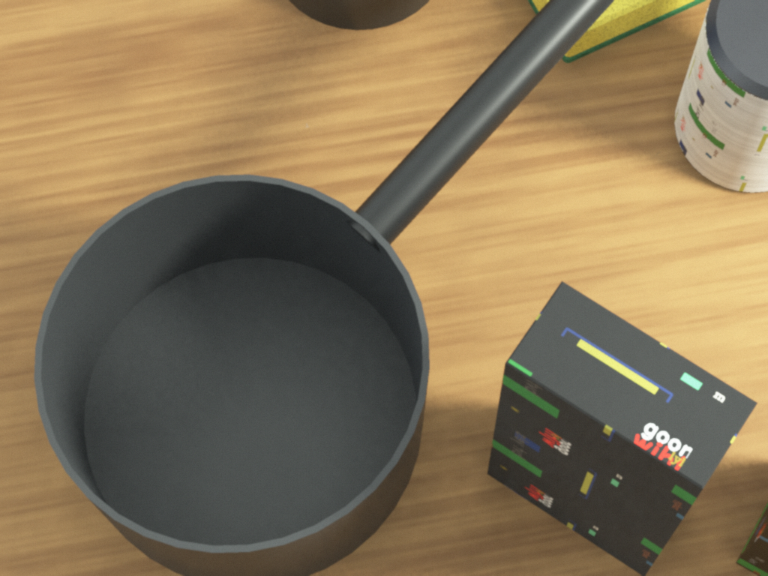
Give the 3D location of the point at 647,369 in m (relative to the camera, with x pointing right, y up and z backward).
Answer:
(0.099, -0.031, -0.672)

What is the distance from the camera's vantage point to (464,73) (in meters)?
0.913

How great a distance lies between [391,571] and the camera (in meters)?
0.828

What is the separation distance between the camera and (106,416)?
0.851 metres

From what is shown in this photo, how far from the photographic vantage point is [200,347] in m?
0.862

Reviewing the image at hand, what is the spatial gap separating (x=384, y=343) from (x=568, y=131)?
146mm

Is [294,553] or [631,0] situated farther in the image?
[631,0]

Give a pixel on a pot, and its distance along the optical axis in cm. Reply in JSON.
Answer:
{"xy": [262, 349], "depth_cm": 86.1}

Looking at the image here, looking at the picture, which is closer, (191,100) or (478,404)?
(478,404)

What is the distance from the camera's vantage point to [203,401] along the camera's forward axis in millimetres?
852

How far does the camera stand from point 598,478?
73.1 centimetres

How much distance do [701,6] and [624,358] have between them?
1.026 feet

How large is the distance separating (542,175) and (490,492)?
0.165 metres

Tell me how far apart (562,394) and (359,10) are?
0.305 metres

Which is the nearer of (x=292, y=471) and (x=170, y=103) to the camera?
(x=292, y=471)

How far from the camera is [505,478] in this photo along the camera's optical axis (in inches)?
32.56

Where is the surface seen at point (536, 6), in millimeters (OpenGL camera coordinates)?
(78, 145, -915)

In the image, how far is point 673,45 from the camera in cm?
91.6
